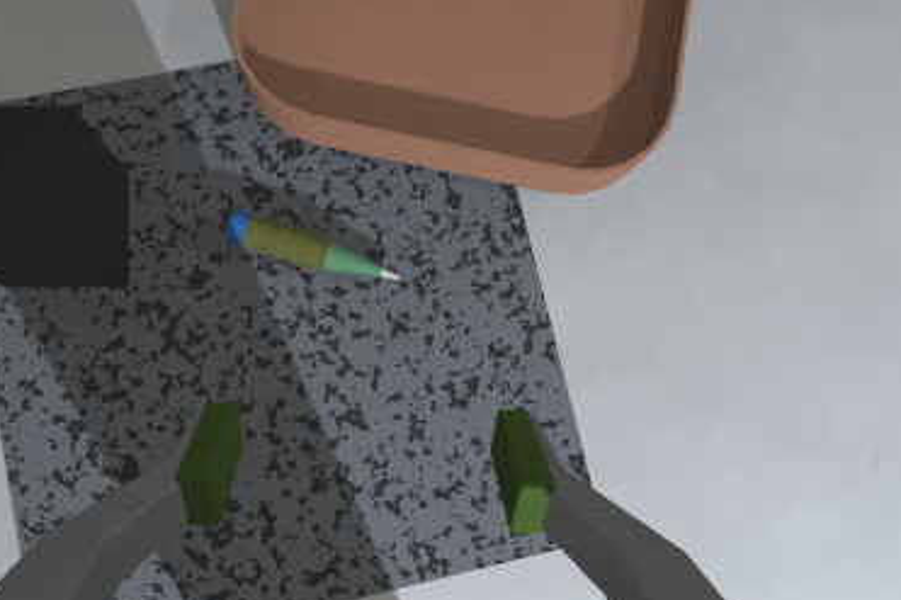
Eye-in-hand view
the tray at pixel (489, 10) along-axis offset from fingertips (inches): 10
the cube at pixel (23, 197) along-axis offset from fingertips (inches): 4
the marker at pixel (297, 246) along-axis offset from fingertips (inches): 6
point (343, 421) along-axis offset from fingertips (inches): 4
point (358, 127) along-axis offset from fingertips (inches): 7
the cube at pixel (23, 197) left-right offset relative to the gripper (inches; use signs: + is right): -5
